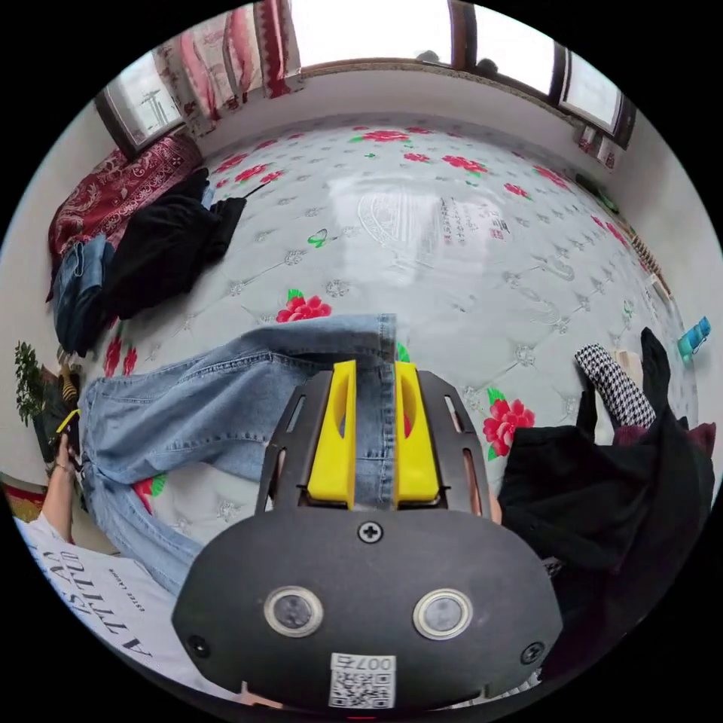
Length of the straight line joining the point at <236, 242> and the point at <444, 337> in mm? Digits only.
442
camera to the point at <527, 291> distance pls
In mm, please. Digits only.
266
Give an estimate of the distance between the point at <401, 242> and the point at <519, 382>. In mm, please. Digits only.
273
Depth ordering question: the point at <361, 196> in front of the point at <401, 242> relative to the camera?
no
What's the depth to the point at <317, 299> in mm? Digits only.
282
